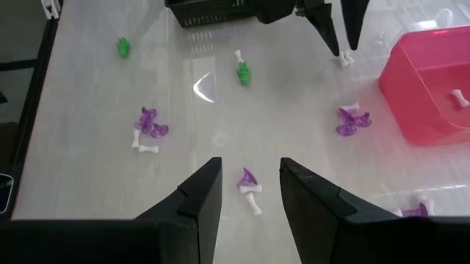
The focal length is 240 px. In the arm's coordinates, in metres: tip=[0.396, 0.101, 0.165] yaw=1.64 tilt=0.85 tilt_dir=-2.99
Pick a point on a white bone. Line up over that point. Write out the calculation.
White bone: pixel (250, 198)
Going straight down, the gripper lands at: (258, 220)
Offset right in the image: about -0.008 m
Offset up in the image: about 0.024 m
Image right, in the arm's axes = (cos(yaw), sin(yaw)) = (cos(1.64), sin(1.64)) = (-0.069, 0.998)
Image up, in the arm's axes = (-sin(yaw), cos(yaw)) = (-0.998, -0.069)
Move = offset right * image right + offset up * image up = -0.008 * (-0.069, 0.998) + 0.024 * (-0.998, -0.069) = (-0.023, -0.010) m
Target = tip + move = (0.396, 0.101) + (-0.023, -0.010) = (0.373, 0.091) m
Distance to move = sqrt((-0.023)^2 + (-0.010)^2) = 0.025 m
Already lined up (within 0.02 m)? 0.025 >= 0.02, so no
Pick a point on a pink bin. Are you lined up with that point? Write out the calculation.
Pink bin: pixel (427, 70)
Going straight down, the gripper lands at: (258, 220)
Offset right in the image: about 0.241 m
Offset up in the image: about 0.194 m
Image right, in the arm's axes = (cos(yaw), sin(yaw)) = (cos(1.64), sin(1.64)) = (-0.069, 0.998)
Image up, in the arm's axes = (-sin(yaw), cos(yaw)) = (-0.998, -0.069)
Move = offset right * image right + offset up * image up = 0.241 * (-0.069, 0.998) + 0.194 * (-0.998, -0.069) = (-0.210, 0.227) m
Target = tip + move = (0.396, 0.101) + (-0.210, 0.227) = (0.186, 0.328) m
Distance to move = sqrt((-0.210)^2 + 0.227^2) = 0.309 m
Lined up (within 0.02 m)? 0.309 >= 0.02, so no
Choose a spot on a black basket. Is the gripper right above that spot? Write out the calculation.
Black basket: pixel (196, 12)
Going straight down, the gripper lands at: (258, 220)
Offset right in the image: about -0.080 m
Offset up in the image: about 0.290 m
Image right, in the arm's axes = (cos(yaw), sin(yaw)) = (cos(1.64), sin(1.64)) = (-0.069, 0.998)
Image up, in the arm's axes = (-sin(yaw), cos(yaw)) = (-0.998, -0.069)
Move = offset right * image right + offset up * image up = -0.080 * (-0.069, 0.998) + 0.290 * (-0.998, -0.069) = (-0.284, -0.100) m
Target = tip + move = (0.396, 0.101) + (-0.284, -0.100) = (0.112, 0.001) m
Distance to move = sqrt((-0.284)^2 + (-0.100)^2) = 0.301 m
Lined up (within 0.02 m)? 0.301 >= 0.02, so no
